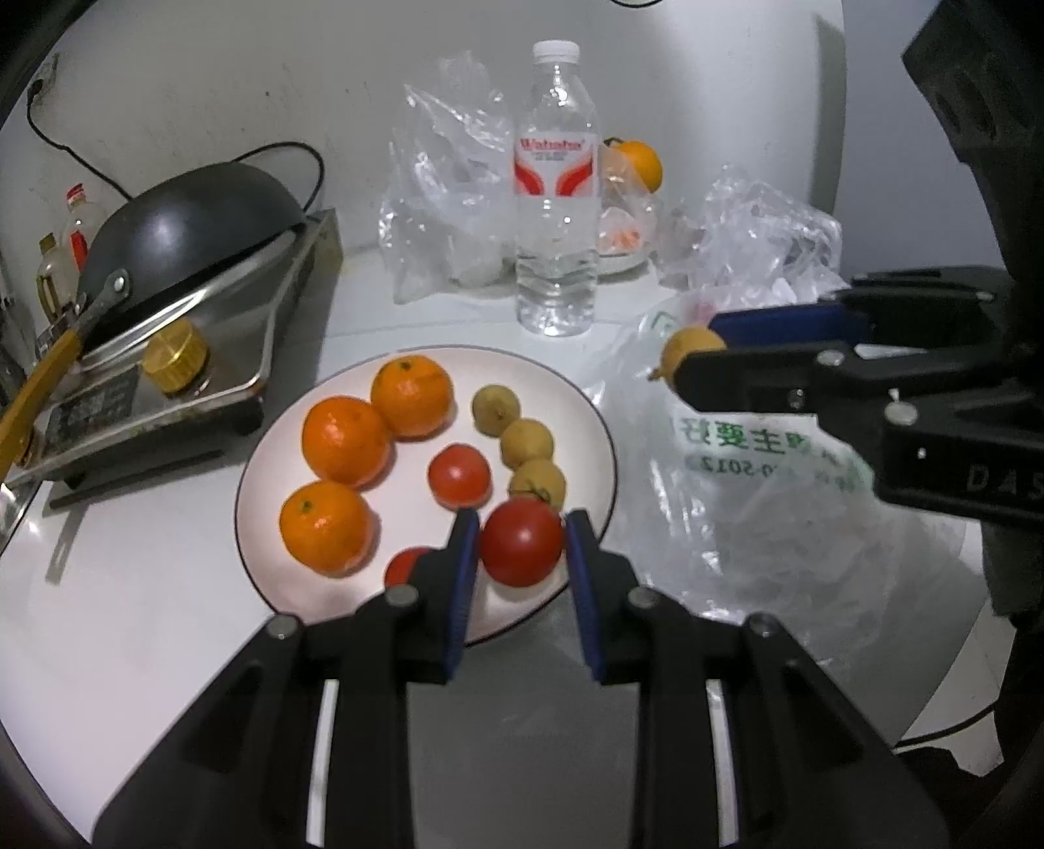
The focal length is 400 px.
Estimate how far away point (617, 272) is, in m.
0.38
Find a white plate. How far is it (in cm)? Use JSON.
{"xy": [268, 458], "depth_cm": 17.5}
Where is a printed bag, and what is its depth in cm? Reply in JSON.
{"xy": [751, 484], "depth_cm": 19.0}
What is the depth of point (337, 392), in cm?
21.4
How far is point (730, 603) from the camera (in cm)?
13.9
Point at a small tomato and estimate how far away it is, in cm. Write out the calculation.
Pixel: (459, 474)
Endpoints: (428, 481), (491, 471)
Size in the image = sqrt((491 - 428)^2 + (481 - 471)^2) = 64 px
True size ≈ 2.8 cm
Distance = focal length * true size / size in the image = 400 * 2.8 / 64 = 17.5 cm
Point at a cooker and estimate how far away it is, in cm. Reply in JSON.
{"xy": [237, 318], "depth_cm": 19.5}
